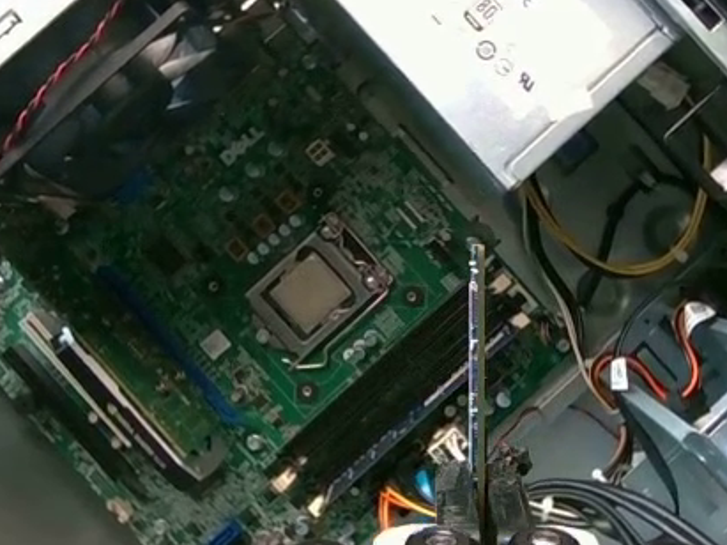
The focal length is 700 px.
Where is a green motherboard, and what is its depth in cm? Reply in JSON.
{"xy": [250, 305], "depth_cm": 37.3}
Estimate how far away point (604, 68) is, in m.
0.238
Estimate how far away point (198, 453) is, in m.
0.317
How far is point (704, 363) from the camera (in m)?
0.360
